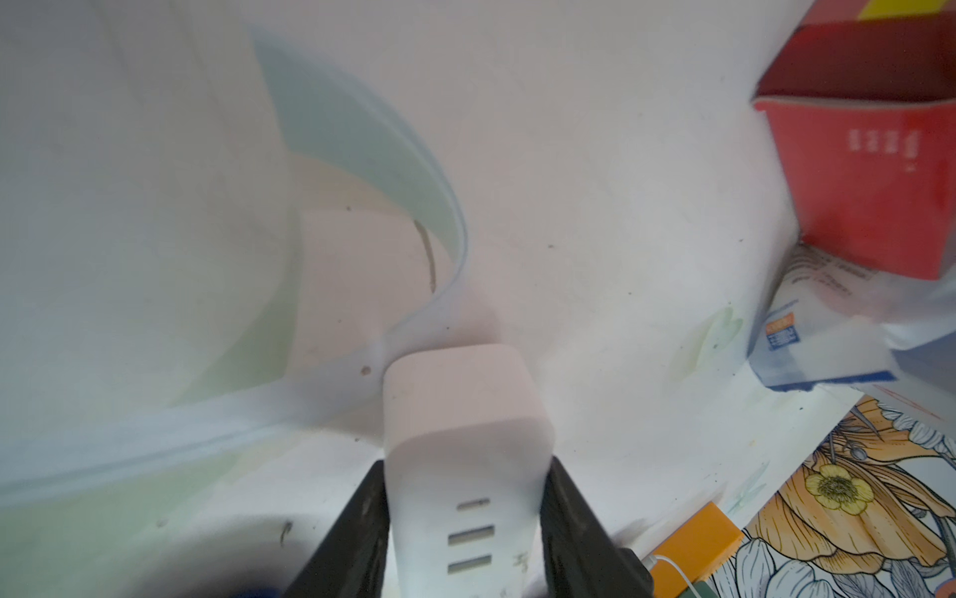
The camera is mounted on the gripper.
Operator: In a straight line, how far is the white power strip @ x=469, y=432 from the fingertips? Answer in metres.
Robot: Approx. 0.033 m.
